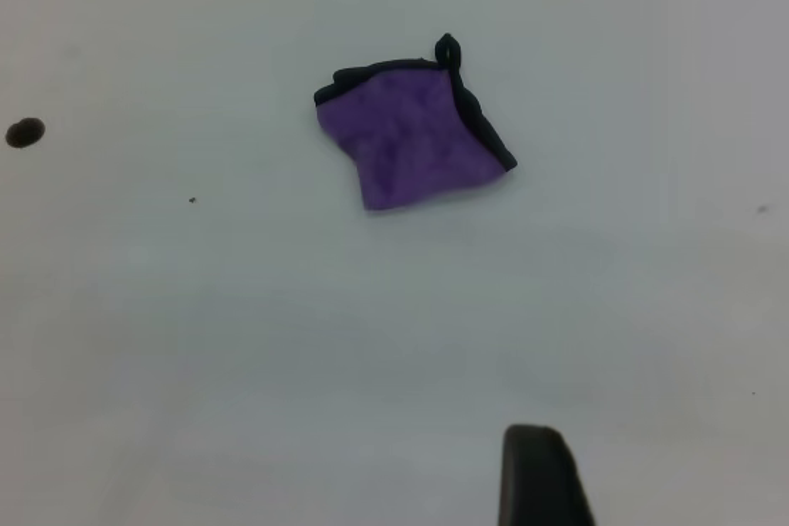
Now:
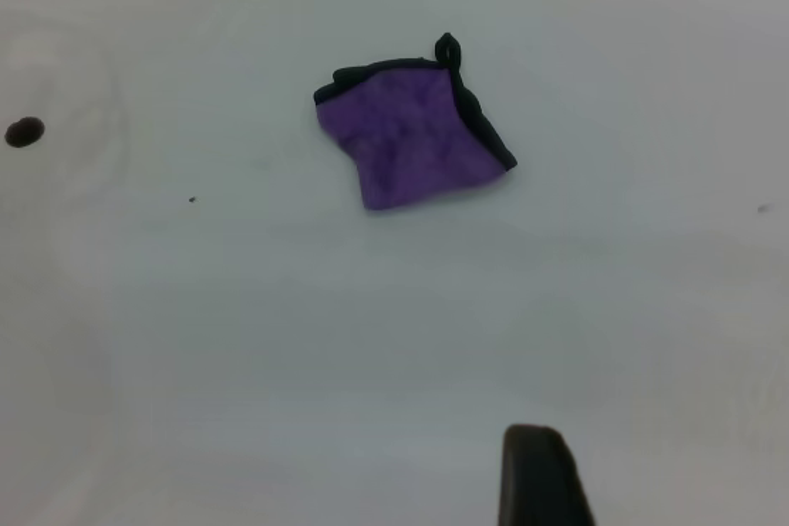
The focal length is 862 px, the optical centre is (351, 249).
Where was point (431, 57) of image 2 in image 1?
[431, 58]
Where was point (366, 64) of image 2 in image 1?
[366, 65]
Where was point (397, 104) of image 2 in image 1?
[397, 105]
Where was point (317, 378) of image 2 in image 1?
[317, 378]
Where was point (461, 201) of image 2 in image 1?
[461, 201]
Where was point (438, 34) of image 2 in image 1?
[438, 36]
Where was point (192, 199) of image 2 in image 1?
[191, 199]
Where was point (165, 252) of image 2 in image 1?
[166, 252]
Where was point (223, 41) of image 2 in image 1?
[224, 43]
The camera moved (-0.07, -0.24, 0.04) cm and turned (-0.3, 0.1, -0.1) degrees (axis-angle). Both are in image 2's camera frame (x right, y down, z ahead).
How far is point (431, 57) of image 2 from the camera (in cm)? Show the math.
Same point in image 1: (431, 58)
Lens distortion: small
With the camera's turn undone = (431, 58) rotated by (0.3, -0.1, 0.1) degrees = (430, 53)
Shift in y = 53 - 57 = -4 px, too small to triangulate
Depth ≈ 64.4 cm
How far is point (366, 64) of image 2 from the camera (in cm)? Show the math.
Same point in image 1: (366, 65)
Lens distortion: small
With the camera's turn undone = (366, 65) rotated by (0.3, -0.1, 0.1) degrees = (365, 60)
Shift in y = 60 - 64 = -4 px, too small to triangulate
Depth ≈ 64.4 cm
